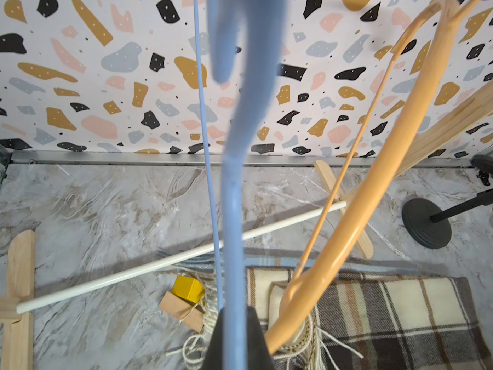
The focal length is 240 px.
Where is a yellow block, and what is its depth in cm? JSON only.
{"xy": [188, 288], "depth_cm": 37.7}
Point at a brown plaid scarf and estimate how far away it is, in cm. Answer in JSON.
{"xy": [405, 319], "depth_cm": 40.8}
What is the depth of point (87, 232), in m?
0.407
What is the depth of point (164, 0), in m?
0.281
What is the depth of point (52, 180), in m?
0.435
